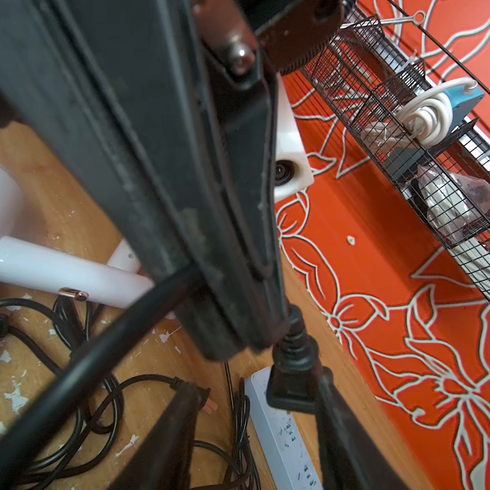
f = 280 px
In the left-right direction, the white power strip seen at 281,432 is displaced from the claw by 26 mm to the right.
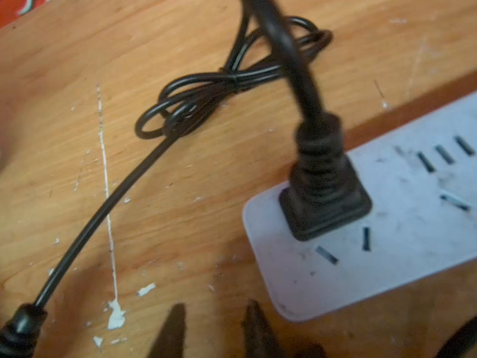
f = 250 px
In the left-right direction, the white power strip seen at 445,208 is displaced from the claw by 74 mm to the right.
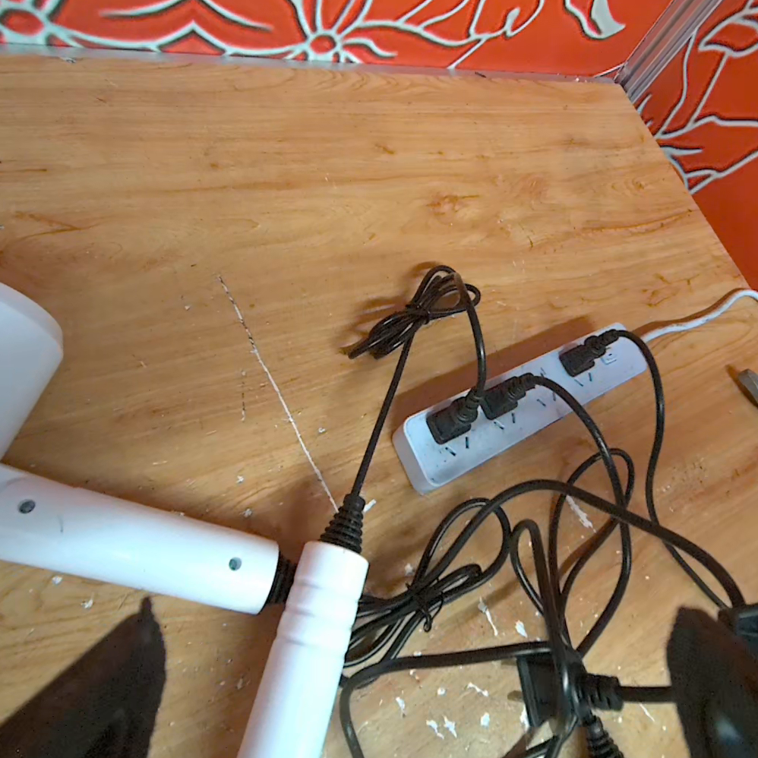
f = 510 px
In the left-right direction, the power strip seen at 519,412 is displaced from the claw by 73 mm to the right.
